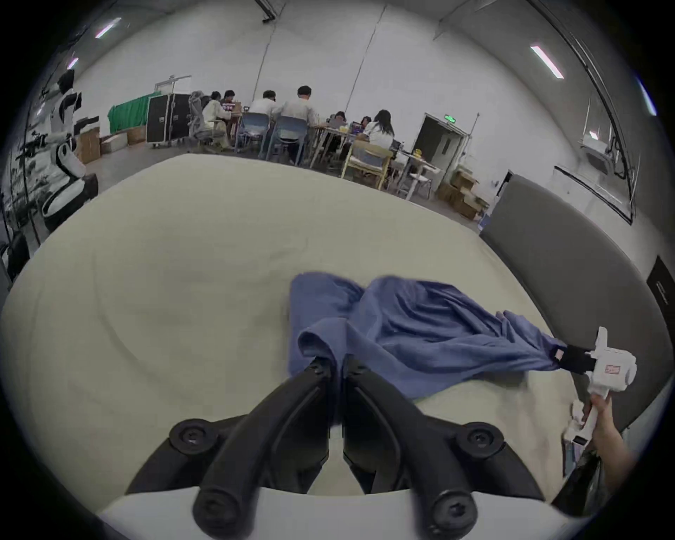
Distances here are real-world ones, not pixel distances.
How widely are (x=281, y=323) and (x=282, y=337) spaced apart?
25mm

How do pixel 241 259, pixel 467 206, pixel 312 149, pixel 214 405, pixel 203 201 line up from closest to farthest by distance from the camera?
pixel 214 405
pixel 241 259
pixel 203 201
pixel 312 149
pixel 467 206

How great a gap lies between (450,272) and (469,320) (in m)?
0.243

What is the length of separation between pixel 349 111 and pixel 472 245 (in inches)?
204.52

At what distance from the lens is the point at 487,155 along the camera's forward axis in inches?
178.58

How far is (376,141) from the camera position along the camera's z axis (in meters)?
2.140

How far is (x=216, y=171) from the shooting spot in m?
0.704

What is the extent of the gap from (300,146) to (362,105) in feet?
10.854

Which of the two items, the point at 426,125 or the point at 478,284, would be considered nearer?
the point at 478,284

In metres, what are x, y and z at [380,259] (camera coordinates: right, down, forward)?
(0.109, -0.030, 0.497)

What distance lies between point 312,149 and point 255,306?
3401 millimetres

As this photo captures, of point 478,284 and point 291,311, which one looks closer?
point 291,311

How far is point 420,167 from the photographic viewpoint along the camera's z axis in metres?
2.492

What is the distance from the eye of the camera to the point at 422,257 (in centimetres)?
57.9

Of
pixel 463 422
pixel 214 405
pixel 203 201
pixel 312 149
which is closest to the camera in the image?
pixel 214 405

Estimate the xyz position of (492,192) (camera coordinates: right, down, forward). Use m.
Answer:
(5.445, -2.776, 5.339)

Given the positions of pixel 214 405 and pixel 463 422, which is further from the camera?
pixel 463 422

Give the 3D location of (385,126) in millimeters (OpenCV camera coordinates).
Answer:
(611, -1846, 2067)

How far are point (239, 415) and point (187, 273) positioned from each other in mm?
251

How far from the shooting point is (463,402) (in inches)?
9.69

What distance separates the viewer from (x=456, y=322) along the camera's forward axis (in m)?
0.360

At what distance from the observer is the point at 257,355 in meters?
0.232

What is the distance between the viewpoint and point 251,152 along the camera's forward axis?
3133 mm
